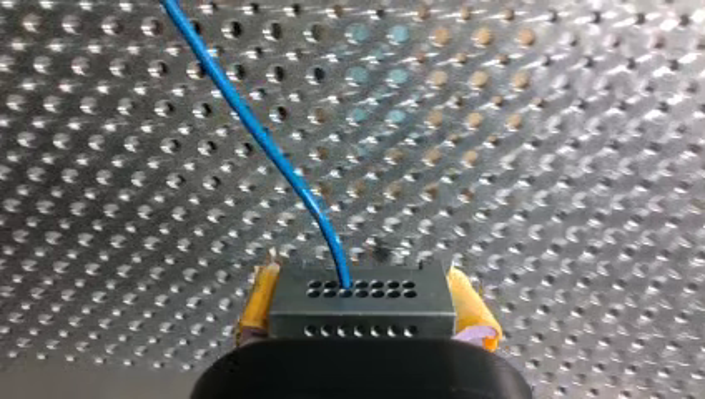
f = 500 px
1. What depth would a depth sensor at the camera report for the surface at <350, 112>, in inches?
10 inches
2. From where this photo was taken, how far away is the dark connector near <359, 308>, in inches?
4 inches
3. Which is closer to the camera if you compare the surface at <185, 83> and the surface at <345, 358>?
The surface at <345, 358>
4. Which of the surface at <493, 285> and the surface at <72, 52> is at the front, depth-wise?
The surface at <72, 52>
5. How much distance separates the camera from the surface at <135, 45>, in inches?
10 inches
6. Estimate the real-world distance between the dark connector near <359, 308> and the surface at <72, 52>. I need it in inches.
9 inches
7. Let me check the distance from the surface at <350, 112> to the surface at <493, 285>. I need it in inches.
5 inches
